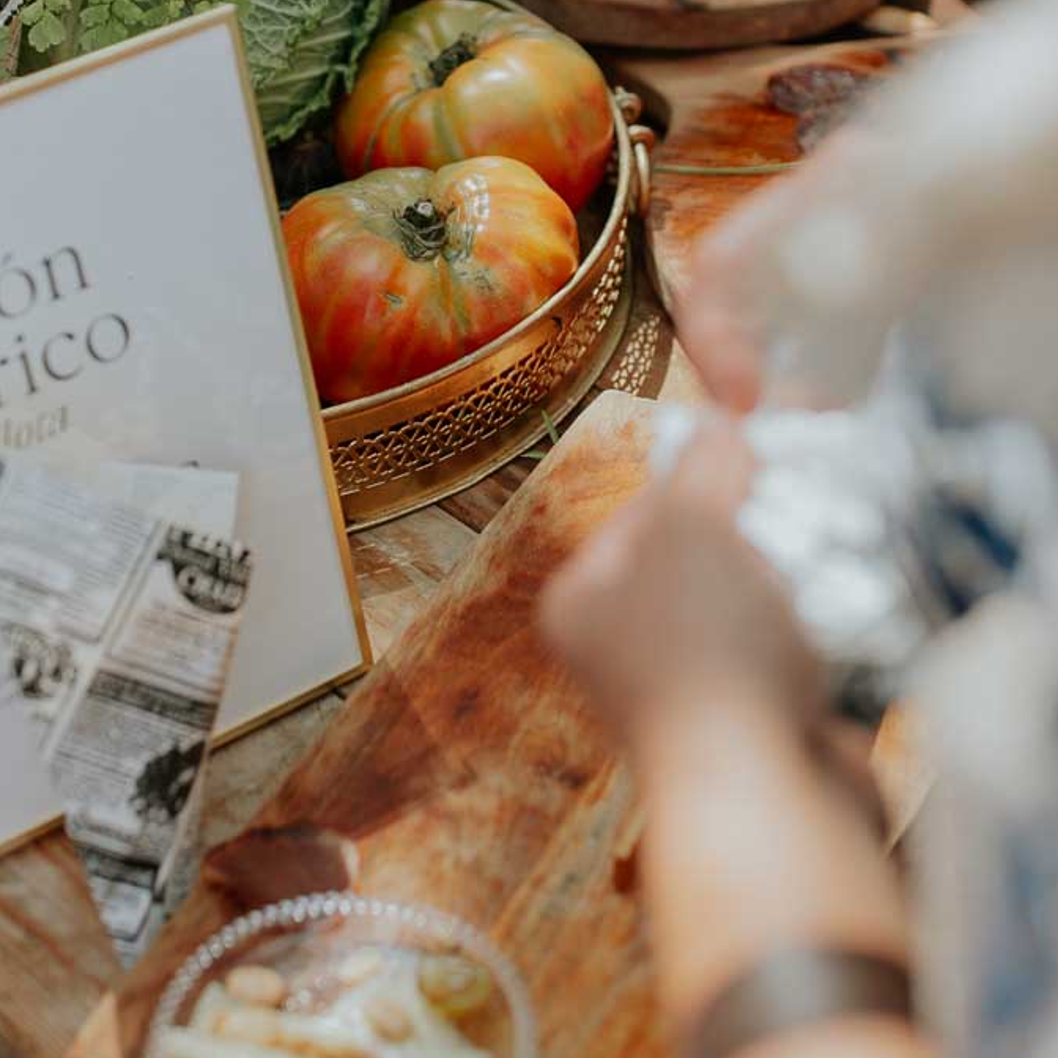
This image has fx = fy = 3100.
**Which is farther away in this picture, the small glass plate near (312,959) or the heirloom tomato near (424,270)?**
the heirloom tomato

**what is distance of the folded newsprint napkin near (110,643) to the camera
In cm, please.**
approximately 98.6 cm

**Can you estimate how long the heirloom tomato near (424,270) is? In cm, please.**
approximately 10.9 cm

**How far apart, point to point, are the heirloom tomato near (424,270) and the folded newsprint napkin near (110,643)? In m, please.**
approximately 0.245 m

